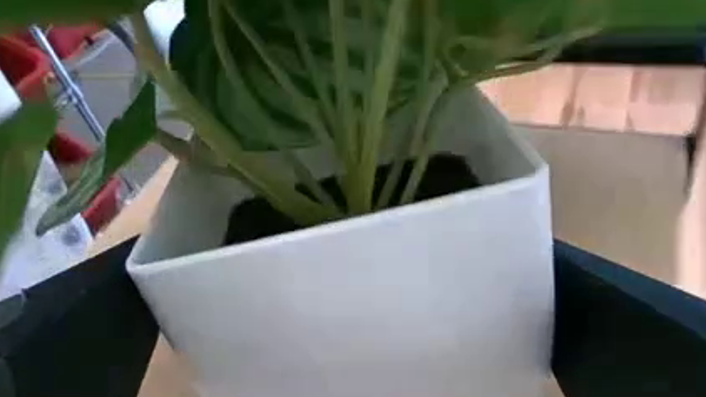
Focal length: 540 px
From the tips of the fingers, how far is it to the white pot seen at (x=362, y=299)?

26 mm

